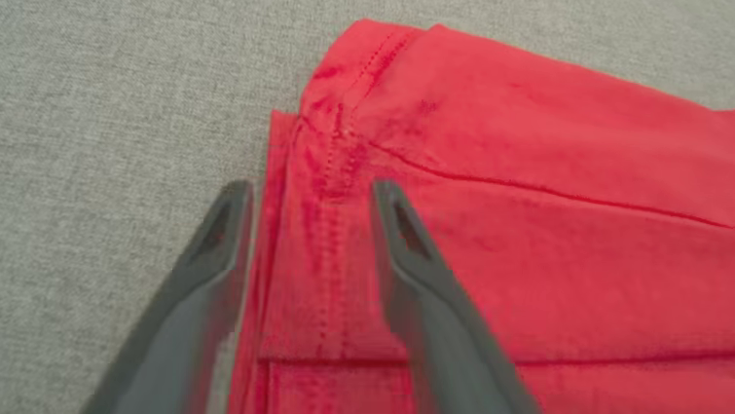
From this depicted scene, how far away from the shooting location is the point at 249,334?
116 millimetres

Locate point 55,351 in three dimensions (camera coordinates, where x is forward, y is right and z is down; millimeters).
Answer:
(102, -71, 33)

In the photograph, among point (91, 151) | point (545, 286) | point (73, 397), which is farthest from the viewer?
point (545, 286)

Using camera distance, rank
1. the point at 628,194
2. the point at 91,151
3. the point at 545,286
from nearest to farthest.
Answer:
the point at 91,151, the point at 545,286, the point at 628,194

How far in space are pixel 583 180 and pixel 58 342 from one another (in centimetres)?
15.8

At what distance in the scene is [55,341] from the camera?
102 mm

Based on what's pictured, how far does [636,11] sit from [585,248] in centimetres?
15.0

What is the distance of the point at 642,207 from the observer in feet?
0.536

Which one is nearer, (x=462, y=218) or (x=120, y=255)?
(x=120, y=255)

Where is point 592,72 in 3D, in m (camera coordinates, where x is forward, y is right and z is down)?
(0.191, 0.086, -0.052)

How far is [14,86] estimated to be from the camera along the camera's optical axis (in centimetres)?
12.6

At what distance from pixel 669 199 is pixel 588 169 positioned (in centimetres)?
2.7

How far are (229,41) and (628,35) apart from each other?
17.8 cm

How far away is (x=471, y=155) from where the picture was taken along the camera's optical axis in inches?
6.22

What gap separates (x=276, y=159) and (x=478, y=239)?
0.063m

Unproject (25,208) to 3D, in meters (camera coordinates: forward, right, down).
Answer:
(0.112, -0.088, 0.001)

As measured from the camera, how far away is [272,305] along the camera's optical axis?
12.0 centimetres

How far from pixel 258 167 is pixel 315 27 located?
0.067 meters

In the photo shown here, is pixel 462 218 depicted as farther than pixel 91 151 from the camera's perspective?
Yes

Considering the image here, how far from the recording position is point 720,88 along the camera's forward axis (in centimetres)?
21.7

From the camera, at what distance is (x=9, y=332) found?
0.100 metres

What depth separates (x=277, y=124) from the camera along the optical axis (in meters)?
0.144
